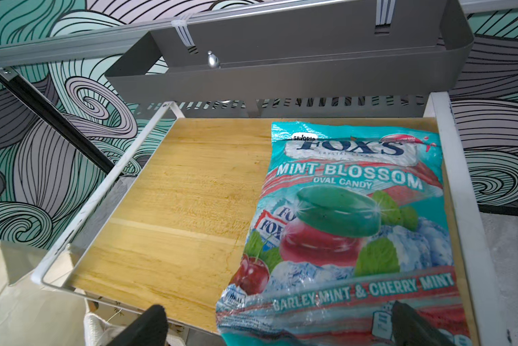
### How far to the left or right of where the gripper is pointing is the teal packet at (347, 231)? Say it as you would aloud.
right: four centimetres

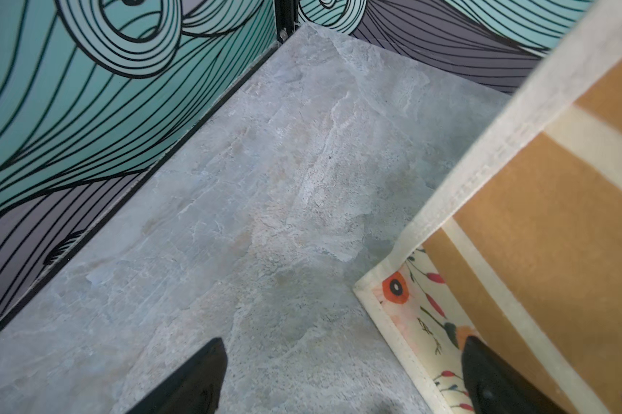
### How far to the left or right of where the gripper is pointing is the grocery bag at (568, 209)? Say it as you would aloud.
right: seven centimetres

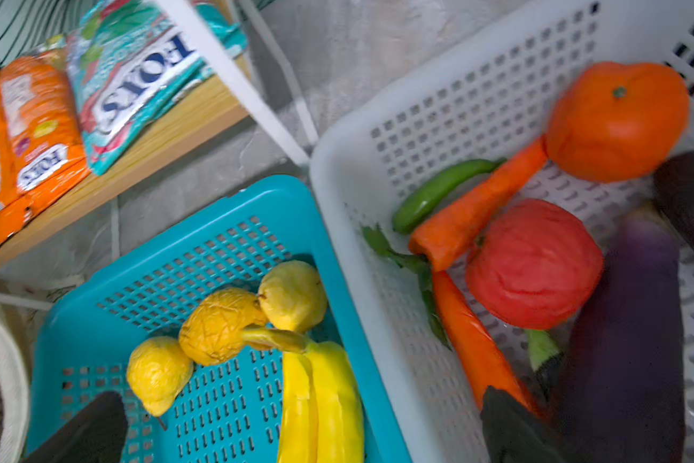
### How far to the left or right of where the gripper is pointing is the orange at (615, 120)? Say it as you would aloud.
right: nineteen centimetres

